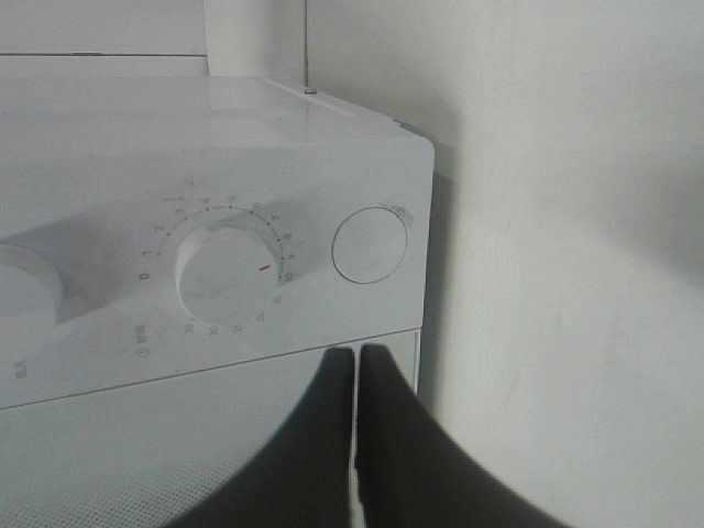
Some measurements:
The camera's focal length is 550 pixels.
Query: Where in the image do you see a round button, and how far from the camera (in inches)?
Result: 370,245, 9.3 inches
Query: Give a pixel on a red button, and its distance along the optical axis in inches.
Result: I can't answer that: there isn't a red button in the photo.
